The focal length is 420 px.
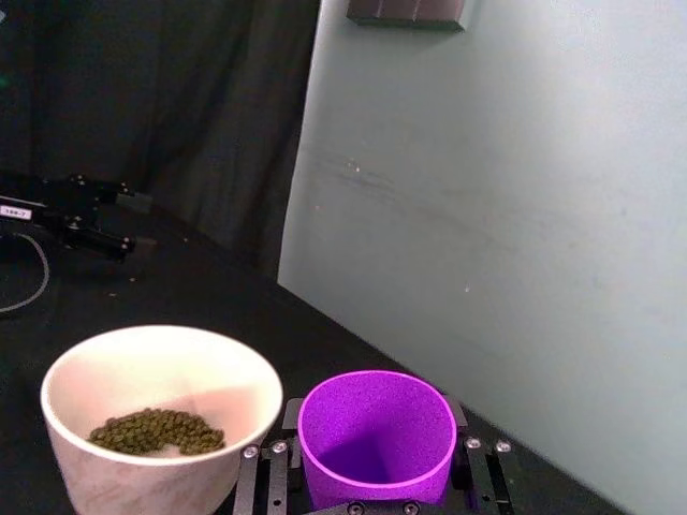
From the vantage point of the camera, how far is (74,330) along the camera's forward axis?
0.403 meters

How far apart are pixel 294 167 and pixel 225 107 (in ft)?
0.634

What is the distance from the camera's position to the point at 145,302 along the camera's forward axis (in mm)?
496

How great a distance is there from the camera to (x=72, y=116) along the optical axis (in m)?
0.751

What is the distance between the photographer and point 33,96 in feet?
2.326

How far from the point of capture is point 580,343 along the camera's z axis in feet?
2.141

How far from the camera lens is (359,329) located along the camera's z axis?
93.5 cm

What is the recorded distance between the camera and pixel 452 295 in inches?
30.98

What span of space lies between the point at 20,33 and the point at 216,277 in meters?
0.513

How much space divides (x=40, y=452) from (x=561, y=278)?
26.65 inches

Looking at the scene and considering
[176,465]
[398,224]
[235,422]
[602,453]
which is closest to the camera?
[176,465]

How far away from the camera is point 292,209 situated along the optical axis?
1047 millimetres

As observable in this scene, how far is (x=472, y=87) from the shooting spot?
74.3 cm

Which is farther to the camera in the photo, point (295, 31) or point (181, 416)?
point (295, 31)

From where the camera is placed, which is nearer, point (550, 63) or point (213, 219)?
point (550, 63)

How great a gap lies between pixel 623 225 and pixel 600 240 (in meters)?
0.036

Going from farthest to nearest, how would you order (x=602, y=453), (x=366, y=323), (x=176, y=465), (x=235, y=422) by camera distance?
(x=366, y=323)
(x=602, y=453)
(x=235, y=422)
(x=176, y=465)

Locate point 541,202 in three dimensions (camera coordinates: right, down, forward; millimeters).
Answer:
(320, -90, 678)

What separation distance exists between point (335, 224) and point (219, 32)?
45.9 centimetres

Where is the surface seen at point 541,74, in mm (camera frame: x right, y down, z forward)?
(318, -294, 671)

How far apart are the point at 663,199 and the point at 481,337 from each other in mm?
346

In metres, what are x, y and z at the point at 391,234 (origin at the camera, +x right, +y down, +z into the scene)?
(0.099, -0.049, 0.865)

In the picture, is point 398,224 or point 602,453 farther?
point 398,224
